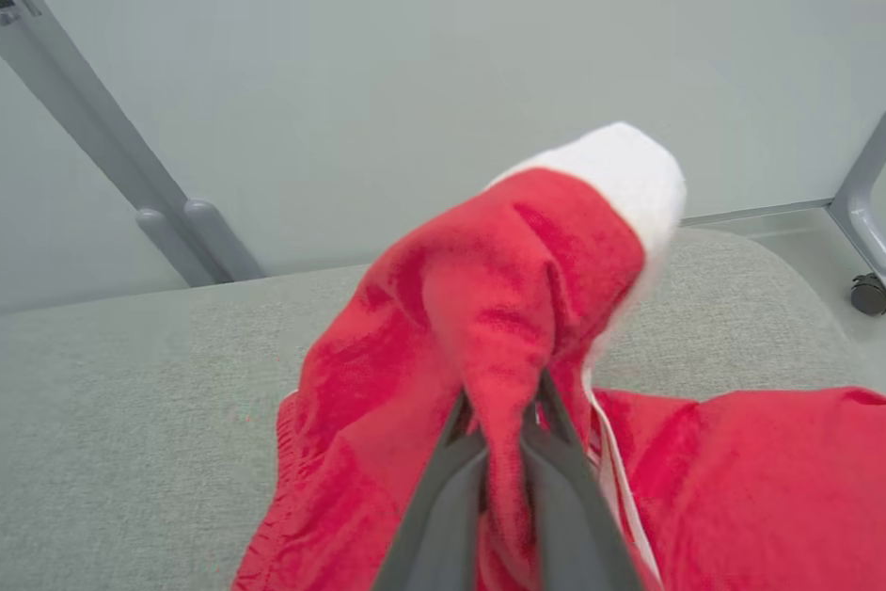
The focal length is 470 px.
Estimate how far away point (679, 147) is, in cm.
62.4
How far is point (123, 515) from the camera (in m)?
0.23
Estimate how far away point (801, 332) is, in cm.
28.6
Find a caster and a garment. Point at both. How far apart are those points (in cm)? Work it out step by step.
Caster: pixel (872, 299), depth ≈ 69.9 cm
Garment: pixel (801, 530), depth ≈ 18.7 cm
Difference in the image plane ≈ 48.7 cm
Depth difference = 69.9 - 18.7 = 51.2 cm
Distance = sqrt(difference in the image plane^2 + depth difference^2) = sqrt(48.7^2 + 51.2^2) = 70.7 cm
